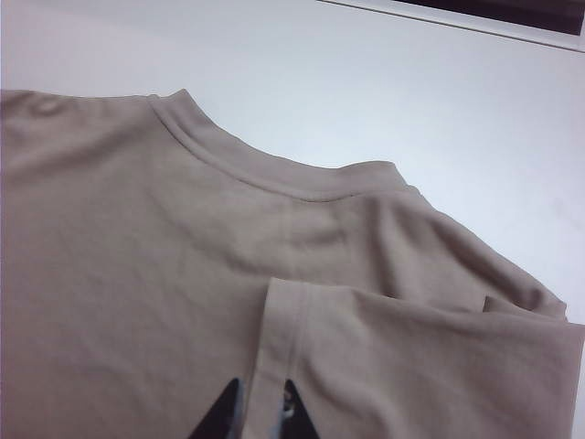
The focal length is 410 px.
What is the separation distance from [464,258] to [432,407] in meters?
0.086

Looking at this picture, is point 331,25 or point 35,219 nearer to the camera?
point 35,219

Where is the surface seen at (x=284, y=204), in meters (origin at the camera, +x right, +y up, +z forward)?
(-0.009, 0.009, 0.280)

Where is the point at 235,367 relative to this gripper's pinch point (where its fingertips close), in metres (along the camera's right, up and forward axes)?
(-0.028, -0.051, 0.152)

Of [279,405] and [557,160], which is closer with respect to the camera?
[279,405]

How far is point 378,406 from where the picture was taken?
23.2 cm

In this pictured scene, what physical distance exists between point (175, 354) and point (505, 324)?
0.614ft

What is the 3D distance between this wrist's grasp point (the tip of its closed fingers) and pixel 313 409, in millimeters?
157

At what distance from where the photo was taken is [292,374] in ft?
0.780

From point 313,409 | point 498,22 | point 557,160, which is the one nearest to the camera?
point 313,409

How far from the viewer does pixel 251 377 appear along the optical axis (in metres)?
0.245

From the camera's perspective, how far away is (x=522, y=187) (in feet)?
0.885

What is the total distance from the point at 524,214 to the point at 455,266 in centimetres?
5.7

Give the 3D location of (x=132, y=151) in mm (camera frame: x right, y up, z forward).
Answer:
(-121, 49, 307)

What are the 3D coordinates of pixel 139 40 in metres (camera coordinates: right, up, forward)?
(-0.133, 0.149, 0.352)

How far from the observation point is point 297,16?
344 mm

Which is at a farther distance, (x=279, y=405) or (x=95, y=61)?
(x=95, y=61)

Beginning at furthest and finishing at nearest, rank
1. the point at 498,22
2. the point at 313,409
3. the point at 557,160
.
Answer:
the point at 498,22, the point at 557,160, the point at 313,409

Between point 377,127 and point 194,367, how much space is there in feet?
0.657

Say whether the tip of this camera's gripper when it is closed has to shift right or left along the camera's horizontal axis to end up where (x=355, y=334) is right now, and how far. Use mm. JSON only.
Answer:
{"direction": "right", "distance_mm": 43}

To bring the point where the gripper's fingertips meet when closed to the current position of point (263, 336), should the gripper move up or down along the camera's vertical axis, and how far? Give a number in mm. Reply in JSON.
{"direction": "down", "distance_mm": 30}

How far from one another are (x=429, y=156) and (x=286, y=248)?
4.56 inches

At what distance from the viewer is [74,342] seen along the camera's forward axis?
0.263m

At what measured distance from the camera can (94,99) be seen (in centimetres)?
32.8

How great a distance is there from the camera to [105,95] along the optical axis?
1.096 ft

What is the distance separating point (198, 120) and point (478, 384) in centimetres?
24.7

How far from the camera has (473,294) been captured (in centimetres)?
24.8
